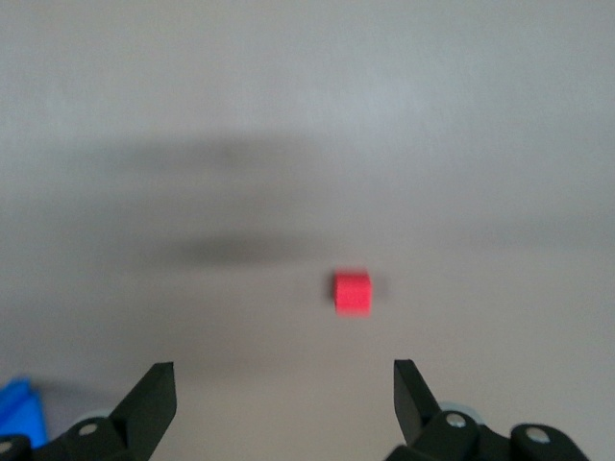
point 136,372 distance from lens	438 mm
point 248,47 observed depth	344 mm
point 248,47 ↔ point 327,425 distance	437 mm
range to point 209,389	445 mm
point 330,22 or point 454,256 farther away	point 454,256
